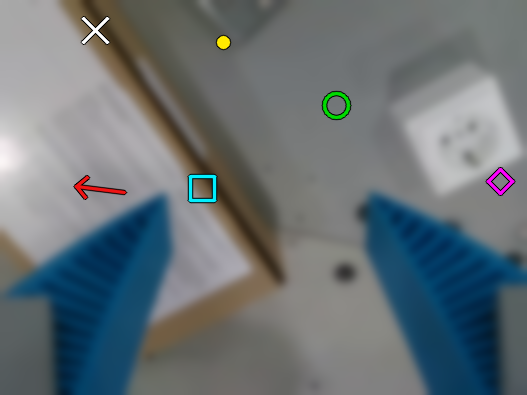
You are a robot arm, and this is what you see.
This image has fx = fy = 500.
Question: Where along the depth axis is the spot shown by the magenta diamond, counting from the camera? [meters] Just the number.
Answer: 0.398

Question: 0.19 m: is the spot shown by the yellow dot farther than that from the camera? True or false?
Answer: true

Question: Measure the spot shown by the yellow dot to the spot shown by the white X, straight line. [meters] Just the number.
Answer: 0.091

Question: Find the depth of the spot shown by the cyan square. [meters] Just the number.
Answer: 0.333

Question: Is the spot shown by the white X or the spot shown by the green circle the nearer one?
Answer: spot shown by the white X

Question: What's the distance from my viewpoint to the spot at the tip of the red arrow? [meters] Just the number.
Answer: 0.335

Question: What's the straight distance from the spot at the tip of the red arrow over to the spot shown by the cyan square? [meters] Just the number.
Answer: 0.084

